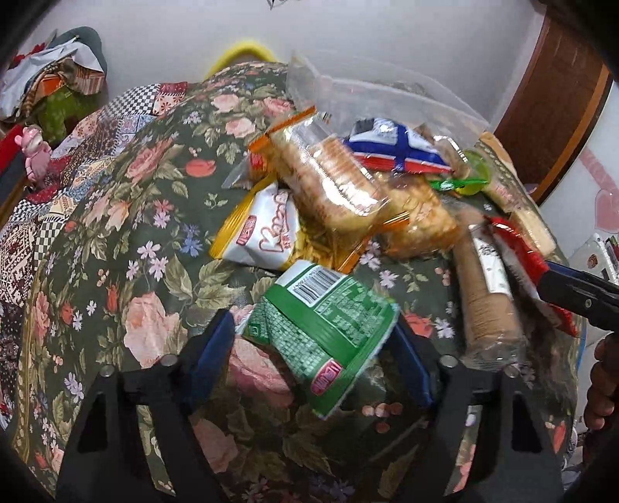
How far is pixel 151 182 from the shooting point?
160mm

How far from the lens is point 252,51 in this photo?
90.8cm

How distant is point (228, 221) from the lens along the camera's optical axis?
0.446 feet

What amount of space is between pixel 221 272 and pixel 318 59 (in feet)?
1.02

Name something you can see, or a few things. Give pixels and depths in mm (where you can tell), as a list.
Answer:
- green barcoded packet (325, 321): 96 mm
- patchwork quilt (57, 194)

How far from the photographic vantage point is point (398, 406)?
0.287 feet

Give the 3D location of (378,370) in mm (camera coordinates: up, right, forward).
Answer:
(-58, 33, 101)

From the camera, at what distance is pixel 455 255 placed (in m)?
0.14

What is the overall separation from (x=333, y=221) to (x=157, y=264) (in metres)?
0.11

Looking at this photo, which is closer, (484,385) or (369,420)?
(484,385)

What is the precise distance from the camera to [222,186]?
0.18 metres

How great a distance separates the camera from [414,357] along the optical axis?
0.07 m

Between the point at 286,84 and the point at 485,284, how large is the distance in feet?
1.15

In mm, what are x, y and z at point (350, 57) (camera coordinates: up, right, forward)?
(278, 58, 255)

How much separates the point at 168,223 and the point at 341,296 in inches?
4.93

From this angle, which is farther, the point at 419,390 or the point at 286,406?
the point at 286,406

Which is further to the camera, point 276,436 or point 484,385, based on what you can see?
point 276,436

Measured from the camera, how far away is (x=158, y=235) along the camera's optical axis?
0.14 metres
